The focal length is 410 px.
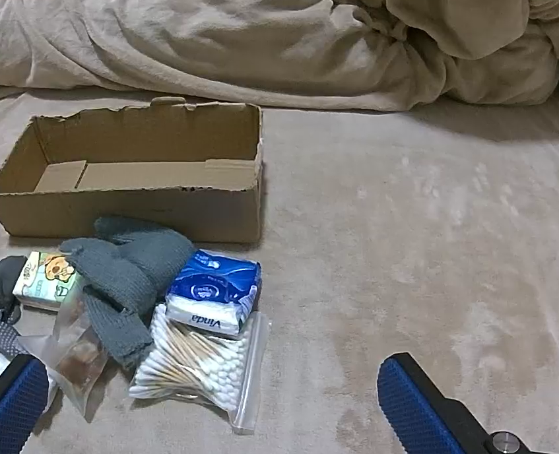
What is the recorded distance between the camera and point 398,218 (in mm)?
387

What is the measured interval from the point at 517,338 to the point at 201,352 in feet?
0.878

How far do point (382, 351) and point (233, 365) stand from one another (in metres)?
0.116

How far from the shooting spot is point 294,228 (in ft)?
1.222

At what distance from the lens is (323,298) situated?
32.5cm

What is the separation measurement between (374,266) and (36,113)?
0.514m

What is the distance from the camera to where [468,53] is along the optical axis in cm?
47.2

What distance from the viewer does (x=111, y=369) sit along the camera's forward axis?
0.276 meters

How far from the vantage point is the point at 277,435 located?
258 mm

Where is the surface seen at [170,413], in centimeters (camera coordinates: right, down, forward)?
(-7.4, 13.4, 26.2)

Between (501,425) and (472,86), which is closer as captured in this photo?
(501,425)

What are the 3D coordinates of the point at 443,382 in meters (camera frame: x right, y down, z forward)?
(0.131, 0.117, 0.282)

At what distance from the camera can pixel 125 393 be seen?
267 millimetres

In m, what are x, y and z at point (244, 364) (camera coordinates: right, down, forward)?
(-0.023, 0.096, 0.272)

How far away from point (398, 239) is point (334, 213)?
0.066 meters

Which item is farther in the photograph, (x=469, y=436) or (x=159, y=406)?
(x=159, y=406)

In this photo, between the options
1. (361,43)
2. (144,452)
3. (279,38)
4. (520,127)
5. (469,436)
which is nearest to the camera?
(469,436)

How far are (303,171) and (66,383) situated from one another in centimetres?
30.8

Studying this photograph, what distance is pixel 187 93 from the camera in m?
0.508

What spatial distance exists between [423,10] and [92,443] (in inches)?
22.85

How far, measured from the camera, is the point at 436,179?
431 millimetres

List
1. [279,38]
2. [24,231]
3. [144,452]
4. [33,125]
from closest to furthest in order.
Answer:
[144,452] → [24,231] → [33,125] → [279,38]

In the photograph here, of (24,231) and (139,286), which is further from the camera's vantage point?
(24,231)
